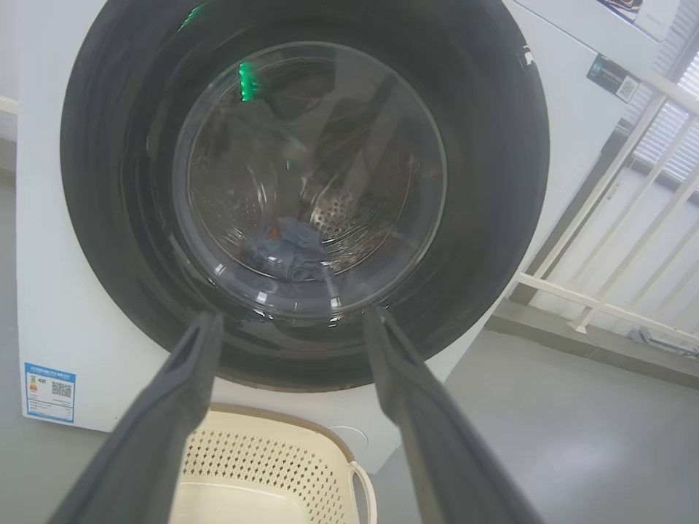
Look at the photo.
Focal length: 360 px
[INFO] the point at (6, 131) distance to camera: 907mm
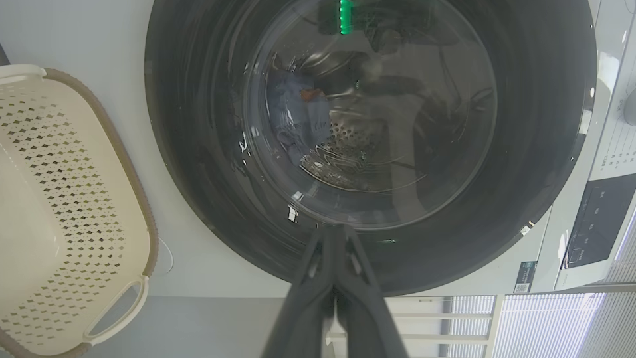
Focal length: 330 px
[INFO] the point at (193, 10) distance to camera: 309mm
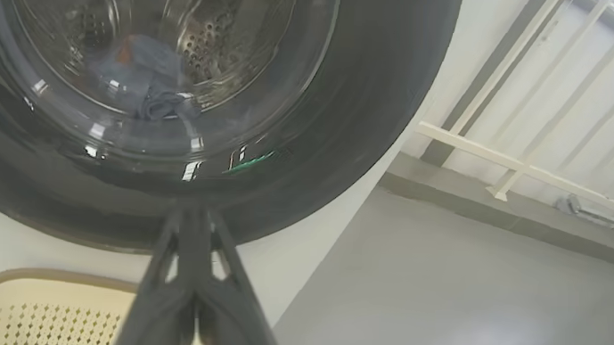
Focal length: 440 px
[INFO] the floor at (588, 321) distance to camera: 1318mm
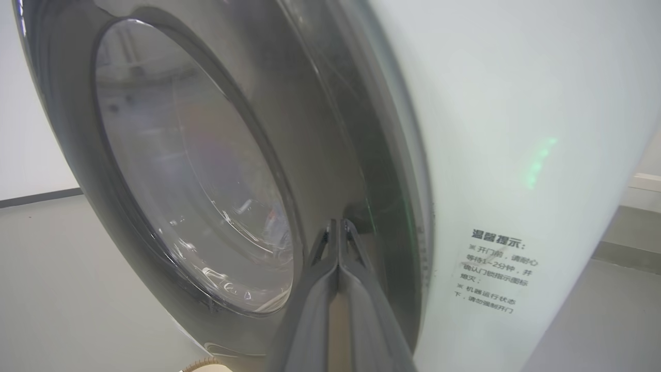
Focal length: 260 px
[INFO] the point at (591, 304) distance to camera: 615mm
